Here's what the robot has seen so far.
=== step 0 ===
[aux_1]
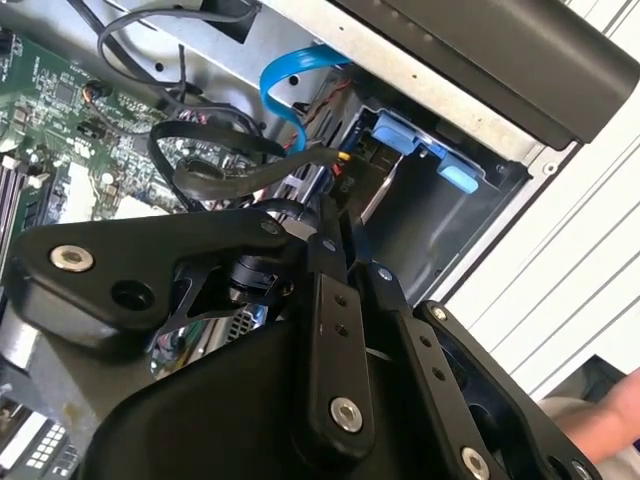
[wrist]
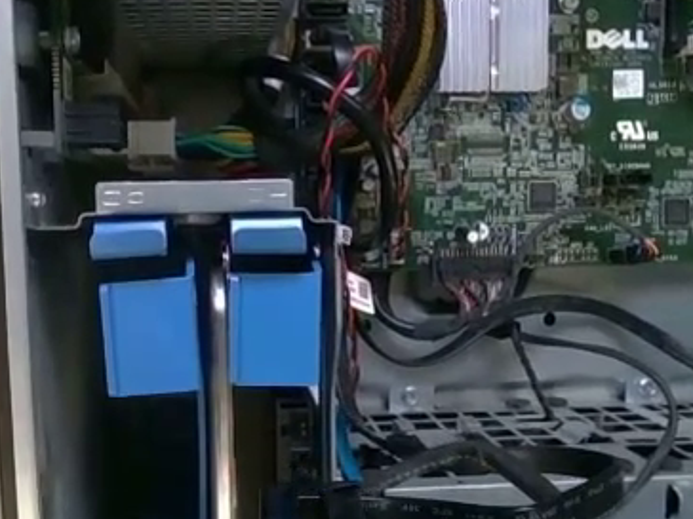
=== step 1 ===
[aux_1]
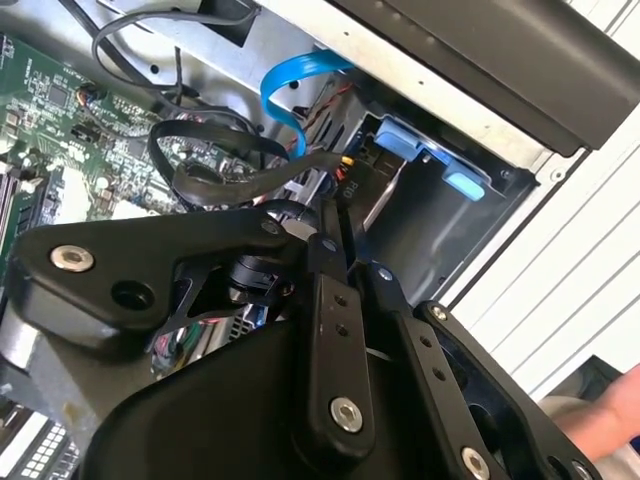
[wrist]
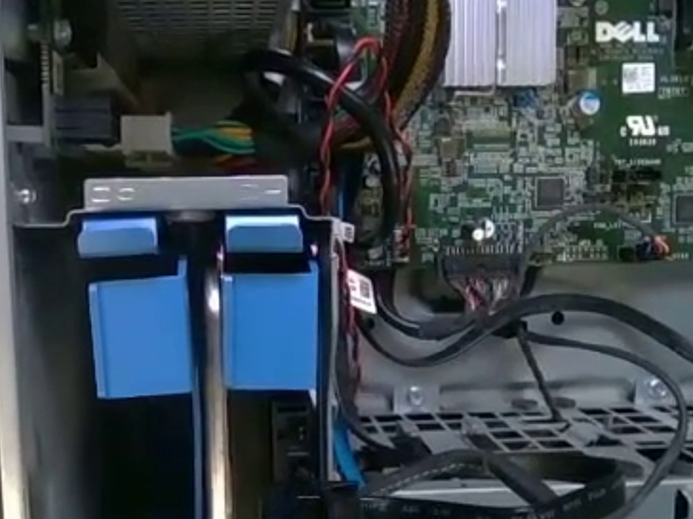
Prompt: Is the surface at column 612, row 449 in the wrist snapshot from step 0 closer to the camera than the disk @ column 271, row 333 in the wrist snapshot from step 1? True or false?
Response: false

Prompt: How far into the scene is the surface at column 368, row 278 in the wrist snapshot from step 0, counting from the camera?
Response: about 12.6 inches

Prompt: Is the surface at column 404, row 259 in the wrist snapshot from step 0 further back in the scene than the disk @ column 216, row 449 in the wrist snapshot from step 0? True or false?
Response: true

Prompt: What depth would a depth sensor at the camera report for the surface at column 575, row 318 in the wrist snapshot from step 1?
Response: about 13.4 inches

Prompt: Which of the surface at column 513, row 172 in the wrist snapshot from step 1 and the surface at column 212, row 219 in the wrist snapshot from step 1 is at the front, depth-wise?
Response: the surface at column 212, row 219 in the wrist snapshot from step 1

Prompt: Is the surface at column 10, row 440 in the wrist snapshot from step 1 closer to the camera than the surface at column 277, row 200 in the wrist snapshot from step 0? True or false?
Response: true

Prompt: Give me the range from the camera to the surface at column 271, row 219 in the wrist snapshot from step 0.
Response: about 6.7 inches

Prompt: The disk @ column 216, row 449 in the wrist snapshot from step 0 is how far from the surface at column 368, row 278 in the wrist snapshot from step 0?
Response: about 6.0 inches

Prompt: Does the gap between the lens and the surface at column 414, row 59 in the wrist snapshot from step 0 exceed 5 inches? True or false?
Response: true

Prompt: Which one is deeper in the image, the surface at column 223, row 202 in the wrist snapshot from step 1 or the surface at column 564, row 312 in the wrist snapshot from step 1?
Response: the surface at column 564, row 312 in the wrist snapshot from step 1

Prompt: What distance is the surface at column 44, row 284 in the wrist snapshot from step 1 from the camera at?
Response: about 6.5 inches

